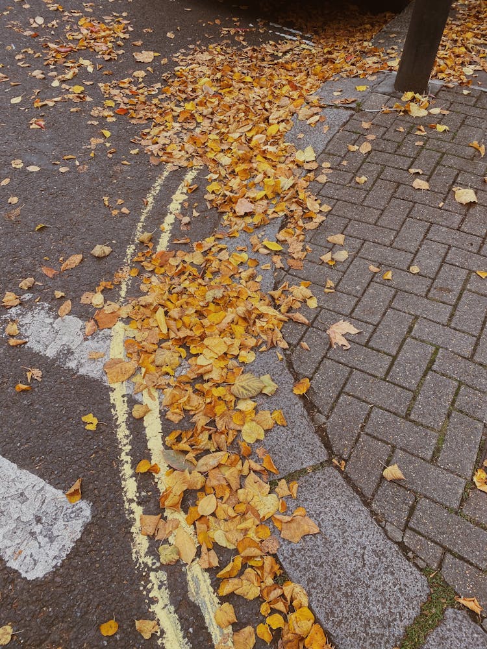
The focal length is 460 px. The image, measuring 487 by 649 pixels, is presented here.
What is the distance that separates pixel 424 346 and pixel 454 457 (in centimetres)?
75

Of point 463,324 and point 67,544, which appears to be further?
point 463,324

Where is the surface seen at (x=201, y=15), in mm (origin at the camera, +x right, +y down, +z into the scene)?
(-664, -4907, 7246)

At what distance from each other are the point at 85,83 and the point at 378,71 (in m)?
3.61

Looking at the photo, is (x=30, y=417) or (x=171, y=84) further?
(x=171, y=84)

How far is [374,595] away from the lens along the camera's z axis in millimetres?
2166

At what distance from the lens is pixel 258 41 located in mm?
6750

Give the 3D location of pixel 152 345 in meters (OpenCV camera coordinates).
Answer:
(-0.63, 0.15, 3.15)

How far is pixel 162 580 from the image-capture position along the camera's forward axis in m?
2.30

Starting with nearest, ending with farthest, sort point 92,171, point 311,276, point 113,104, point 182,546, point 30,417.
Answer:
point 182,546 < point 30,417 < point 311,276 < point 92,171 < point 113,104

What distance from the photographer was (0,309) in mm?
3482

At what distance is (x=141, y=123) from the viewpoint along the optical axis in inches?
206

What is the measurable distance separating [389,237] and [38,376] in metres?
2.83

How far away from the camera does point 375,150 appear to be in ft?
14.4

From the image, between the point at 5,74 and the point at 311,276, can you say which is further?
the point at 5,74

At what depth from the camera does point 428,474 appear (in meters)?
2.50

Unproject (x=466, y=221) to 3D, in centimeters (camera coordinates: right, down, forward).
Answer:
(180, -83, 368)

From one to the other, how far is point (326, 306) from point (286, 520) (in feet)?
4.97

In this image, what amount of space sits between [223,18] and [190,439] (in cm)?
713

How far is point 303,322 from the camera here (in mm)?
3209

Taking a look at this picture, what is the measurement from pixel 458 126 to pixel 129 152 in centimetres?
334

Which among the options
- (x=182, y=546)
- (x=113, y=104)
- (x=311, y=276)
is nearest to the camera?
(x=182, y=546)

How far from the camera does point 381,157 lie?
14.1ft
